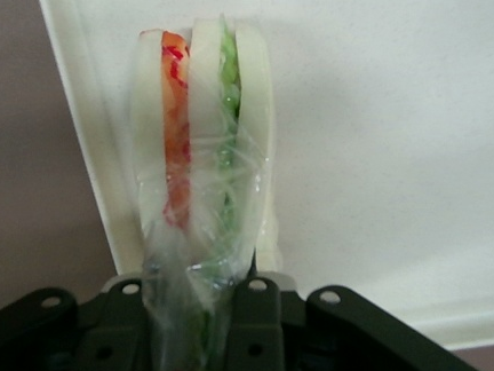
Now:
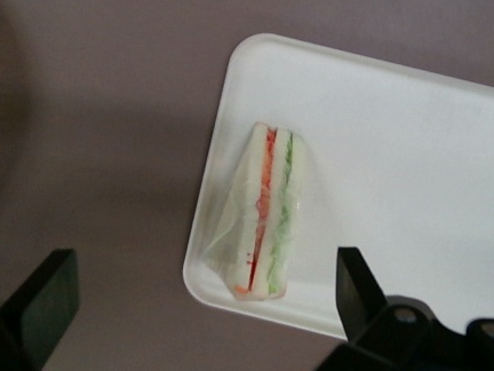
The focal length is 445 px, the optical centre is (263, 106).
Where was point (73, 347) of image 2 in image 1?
out of view
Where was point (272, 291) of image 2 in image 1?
hidden
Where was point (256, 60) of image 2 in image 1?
out of view
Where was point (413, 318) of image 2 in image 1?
on the gripper
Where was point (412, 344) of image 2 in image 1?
on the gripper
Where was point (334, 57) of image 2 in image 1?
out of view
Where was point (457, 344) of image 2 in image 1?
on the gripper
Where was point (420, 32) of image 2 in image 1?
out of view
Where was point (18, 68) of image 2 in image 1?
out of view
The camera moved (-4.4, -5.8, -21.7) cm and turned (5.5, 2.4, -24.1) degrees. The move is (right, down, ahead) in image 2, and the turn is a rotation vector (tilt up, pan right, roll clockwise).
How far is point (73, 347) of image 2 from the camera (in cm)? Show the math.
Same point in image 1: out of view, so can't triangulate
Estimated depth: about 45.0 cm
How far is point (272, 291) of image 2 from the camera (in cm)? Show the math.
Same point in image 1: hidden, so can't triangulate
Estimated depth: about 41.6 cm
